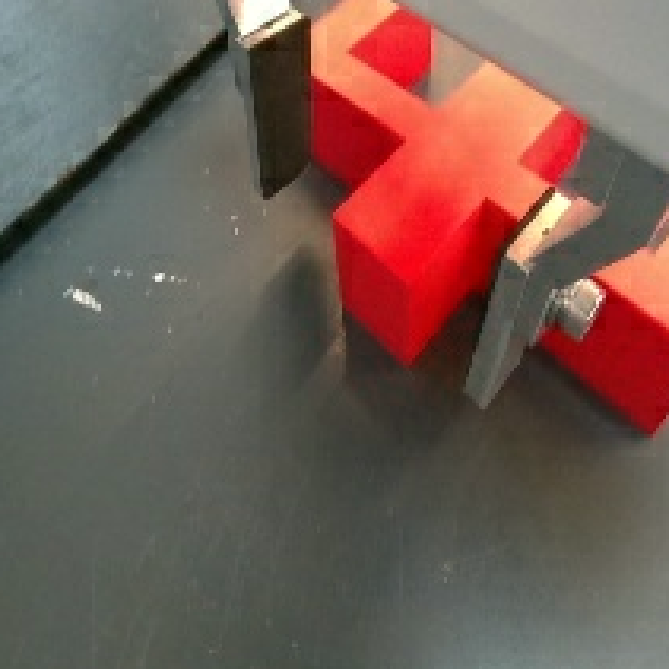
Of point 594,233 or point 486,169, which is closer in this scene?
point 594,233

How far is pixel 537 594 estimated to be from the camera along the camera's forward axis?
0.121 meters

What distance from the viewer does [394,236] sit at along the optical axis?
14.0 cm

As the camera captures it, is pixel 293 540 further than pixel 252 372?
No

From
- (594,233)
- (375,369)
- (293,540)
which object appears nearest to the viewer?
(594,233)

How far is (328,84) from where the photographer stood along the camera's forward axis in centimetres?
17.6

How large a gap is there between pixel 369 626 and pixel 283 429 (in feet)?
0.162

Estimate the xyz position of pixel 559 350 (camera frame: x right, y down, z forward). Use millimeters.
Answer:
(68, 4, 149)

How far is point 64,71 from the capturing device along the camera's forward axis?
20.5 cm

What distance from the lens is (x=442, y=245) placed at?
137mm

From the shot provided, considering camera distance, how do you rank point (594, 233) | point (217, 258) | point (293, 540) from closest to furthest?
point (594, 233) → point (293, 540) → point (217, 258)

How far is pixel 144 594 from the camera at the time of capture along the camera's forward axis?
13.0cm

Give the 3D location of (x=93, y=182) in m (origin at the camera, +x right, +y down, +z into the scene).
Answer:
(-0.102, -0.048, 0.212)

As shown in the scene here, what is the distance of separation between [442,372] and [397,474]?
29 mm

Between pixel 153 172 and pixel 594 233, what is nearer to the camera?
pixel 594 233

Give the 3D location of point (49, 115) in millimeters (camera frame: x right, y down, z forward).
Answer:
(-114, -66, 201)

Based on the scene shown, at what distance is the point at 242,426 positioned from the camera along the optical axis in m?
0.151

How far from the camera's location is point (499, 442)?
5.53 inches

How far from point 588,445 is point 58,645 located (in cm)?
14.8

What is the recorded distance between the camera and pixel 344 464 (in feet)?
0.465

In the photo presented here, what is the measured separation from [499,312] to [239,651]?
88mm

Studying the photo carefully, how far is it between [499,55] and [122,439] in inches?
5.26
